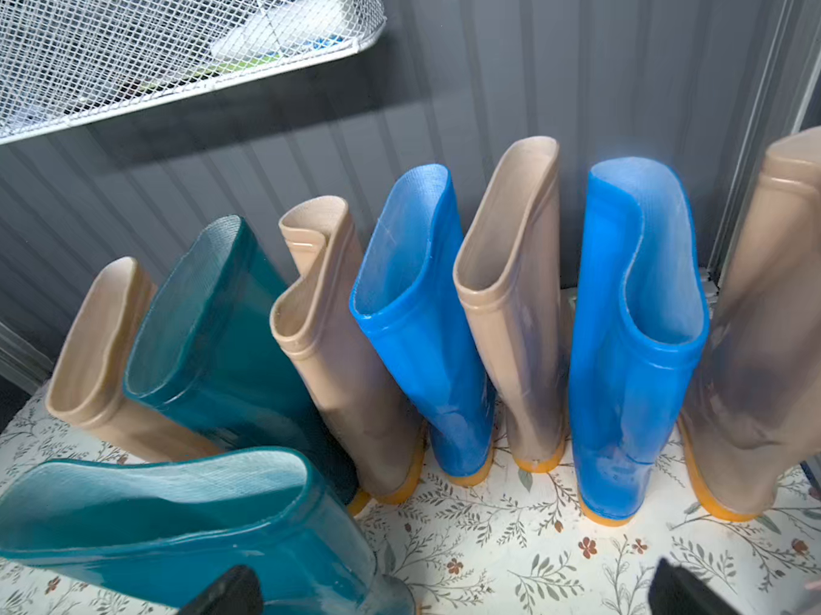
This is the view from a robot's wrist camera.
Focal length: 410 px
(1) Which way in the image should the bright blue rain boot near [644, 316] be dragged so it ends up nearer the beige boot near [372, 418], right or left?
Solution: left
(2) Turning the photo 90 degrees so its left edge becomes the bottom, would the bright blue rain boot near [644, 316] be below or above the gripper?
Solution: above
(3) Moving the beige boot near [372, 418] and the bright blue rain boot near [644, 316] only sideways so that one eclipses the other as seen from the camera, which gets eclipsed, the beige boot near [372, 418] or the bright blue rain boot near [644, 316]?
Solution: the beige boot
